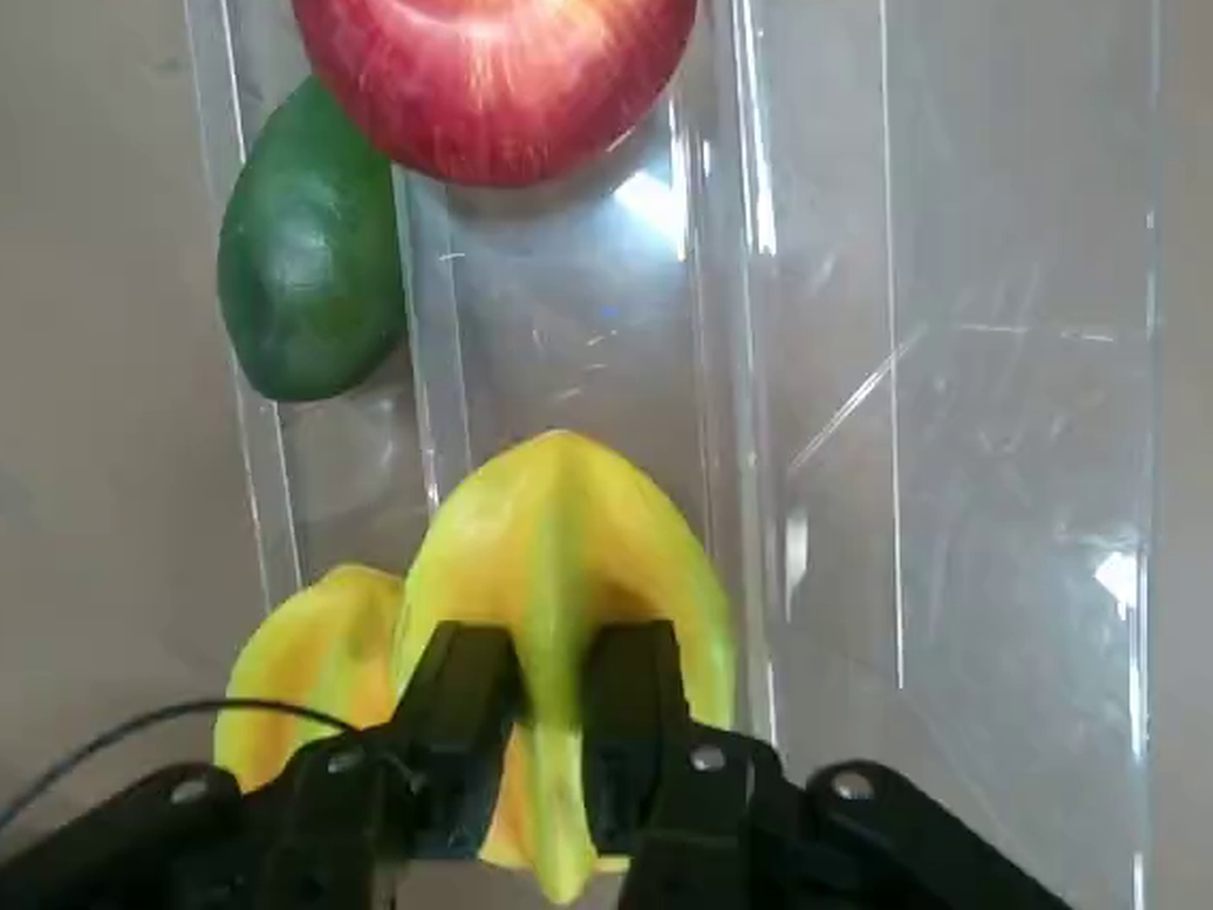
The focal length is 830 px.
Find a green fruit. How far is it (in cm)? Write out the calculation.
Location: (312, 261)
Opposite edges: (290, 94), (322, 397)
Apparent span = √((322 − 290)² + (397 − 94)²) = 305 px
True span ≈ 8.6 cm
Depth = focal length × true span / apparent span = 830 × 8.6 / 305 = 23.4 cm
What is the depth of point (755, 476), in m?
0.31
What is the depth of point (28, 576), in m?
0.33
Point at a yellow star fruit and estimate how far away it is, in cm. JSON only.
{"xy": [559, 527], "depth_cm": 15.2}
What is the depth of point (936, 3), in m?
0.28
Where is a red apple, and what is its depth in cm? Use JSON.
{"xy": [482, 15], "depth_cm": 13.6}
